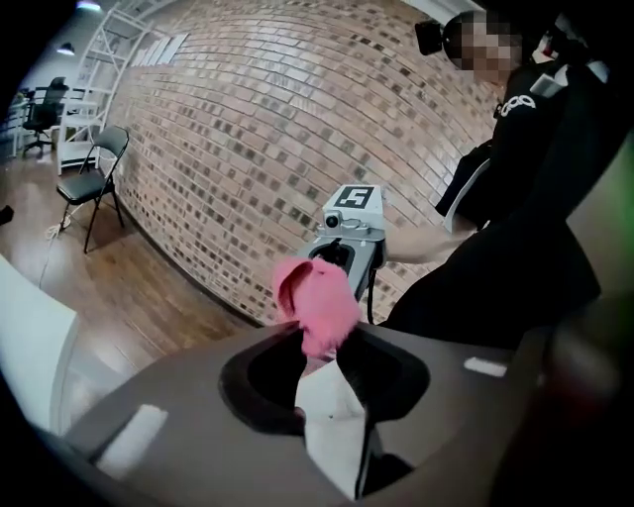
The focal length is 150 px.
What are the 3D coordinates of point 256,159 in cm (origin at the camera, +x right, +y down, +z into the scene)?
(-29.0, -40.2, 59.1)

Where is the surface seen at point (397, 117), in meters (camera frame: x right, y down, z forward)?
(0.326, -0.555, 0.470)

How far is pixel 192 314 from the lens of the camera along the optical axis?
0.758 meters

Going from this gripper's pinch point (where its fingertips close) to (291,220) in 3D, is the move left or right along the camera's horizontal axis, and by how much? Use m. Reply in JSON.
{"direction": "left", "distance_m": 0.139}

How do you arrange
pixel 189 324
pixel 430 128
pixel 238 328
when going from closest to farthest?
pixel 430 128 → pixel 189 324 → pixel 238 328

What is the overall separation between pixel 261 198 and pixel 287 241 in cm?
23.8

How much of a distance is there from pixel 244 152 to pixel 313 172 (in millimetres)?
345

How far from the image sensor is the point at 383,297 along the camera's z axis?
77.4cm

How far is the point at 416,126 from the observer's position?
47.1 cm

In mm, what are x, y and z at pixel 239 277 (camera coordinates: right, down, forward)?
(-486, 174, 829)

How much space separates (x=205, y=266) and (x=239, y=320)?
443 millimetres

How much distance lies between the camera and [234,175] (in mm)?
623

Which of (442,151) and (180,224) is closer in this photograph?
(442,151)

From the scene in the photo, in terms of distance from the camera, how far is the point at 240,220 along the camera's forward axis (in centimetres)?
70.1

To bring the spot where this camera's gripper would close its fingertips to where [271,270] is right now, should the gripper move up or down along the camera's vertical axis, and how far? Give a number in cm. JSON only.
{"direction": "down", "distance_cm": 6.6}

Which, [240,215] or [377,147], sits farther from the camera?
[240,215]

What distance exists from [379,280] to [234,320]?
0.995 metres

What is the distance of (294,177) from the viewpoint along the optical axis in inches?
23.94

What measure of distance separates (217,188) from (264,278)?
1.793 ft

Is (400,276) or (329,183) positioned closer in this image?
(329,183)

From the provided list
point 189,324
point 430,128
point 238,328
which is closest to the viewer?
point 430,128

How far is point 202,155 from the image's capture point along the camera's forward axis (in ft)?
1.944

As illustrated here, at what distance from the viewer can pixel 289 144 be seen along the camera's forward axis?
55.8cm

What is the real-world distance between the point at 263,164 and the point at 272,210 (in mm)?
213

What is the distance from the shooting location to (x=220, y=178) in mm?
632

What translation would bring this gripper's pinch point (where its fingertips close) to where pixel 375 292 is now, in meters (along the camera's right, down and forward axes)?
(0.291, 0.184, 0.656)

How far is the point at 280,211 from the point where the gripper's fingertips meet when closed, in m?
0.630
